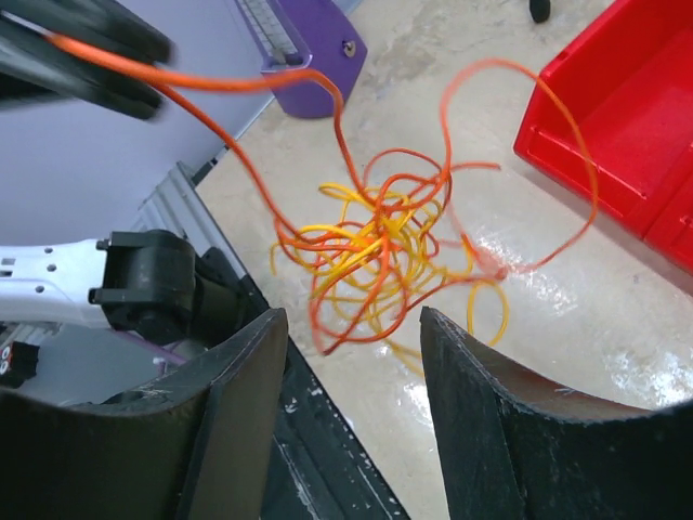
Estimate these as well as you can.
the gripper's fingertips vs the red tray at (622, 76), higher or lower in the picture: lower
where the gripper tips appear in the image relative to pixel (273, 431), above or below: above
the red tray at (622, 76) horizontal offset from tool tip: right: 21.6 centimeters
